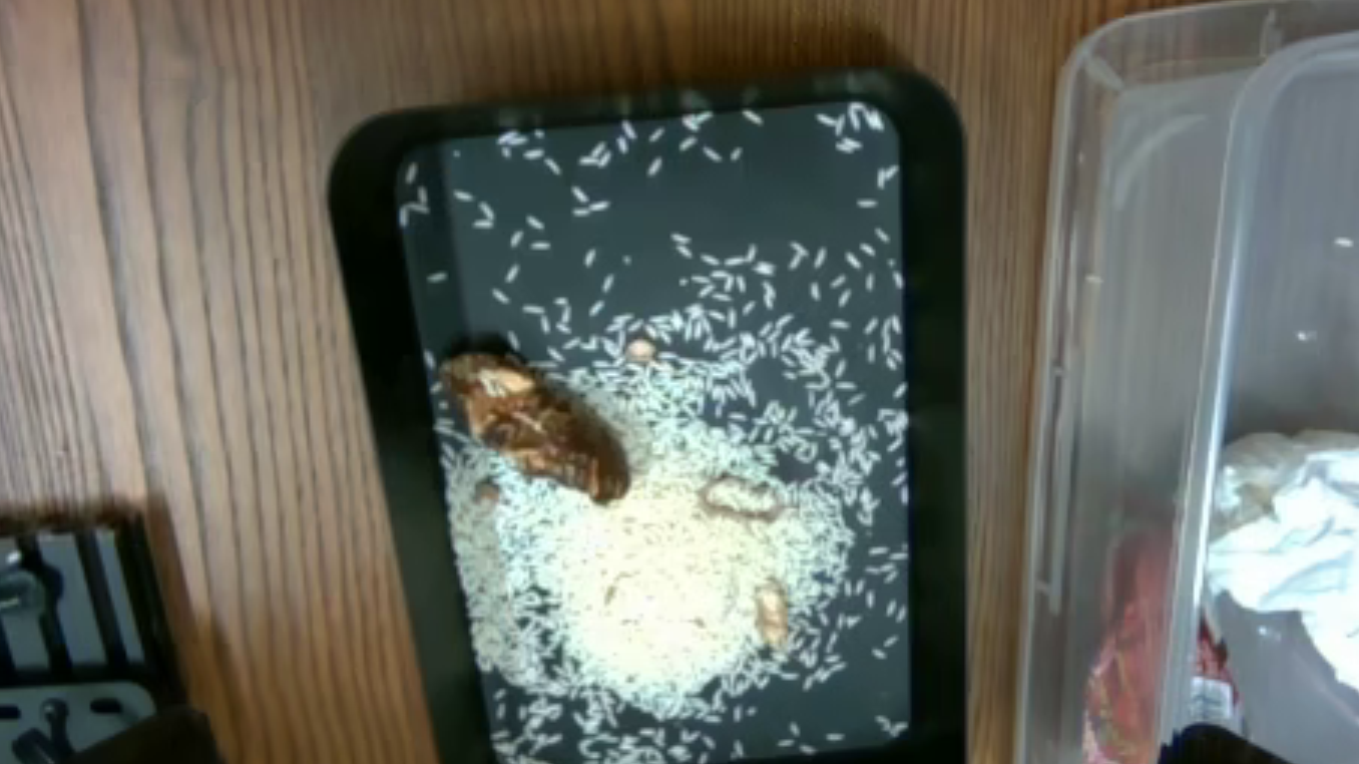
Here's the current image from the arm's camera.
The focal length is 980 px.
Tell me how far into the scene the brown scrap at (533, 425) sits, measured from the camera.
Approx. 32.6 centimetres
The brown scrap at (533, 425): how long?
Approx. 7.4 centimetres
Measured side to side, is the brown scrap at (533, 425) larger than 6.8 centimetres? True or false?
False
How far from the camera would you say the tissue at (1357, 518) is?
Approx. 31.0 centimetres
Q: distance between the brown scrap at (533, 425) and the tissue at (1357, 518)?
Approx. 26.8 centimetres
